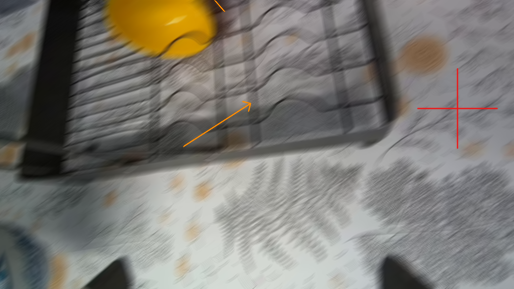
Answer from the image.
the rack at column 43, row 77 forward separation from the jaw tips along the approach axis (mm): 263
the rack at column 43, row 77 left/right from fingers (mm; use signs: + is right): -282
